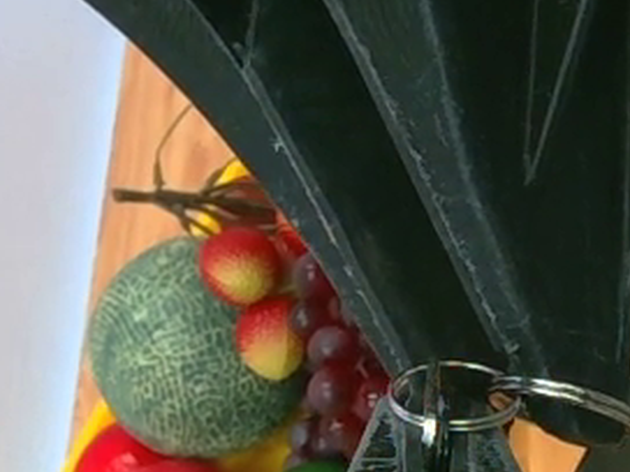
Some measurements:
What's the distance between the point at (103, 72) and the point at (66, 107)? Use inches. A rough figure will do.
Approximately 2 in.

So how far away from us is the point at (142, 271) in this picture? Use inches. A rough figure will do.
Its depth is about 20 in.

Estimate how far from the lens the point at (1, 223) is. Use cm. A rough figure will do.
The camera is 84 cm from the point at (1, 223).

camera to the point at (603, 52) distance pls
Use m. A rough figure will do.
0.15 m, roughly.

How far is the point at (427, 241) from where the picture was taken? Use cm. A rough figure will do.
About 15 cm.

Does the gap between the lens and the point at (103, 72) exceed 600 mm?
Yes

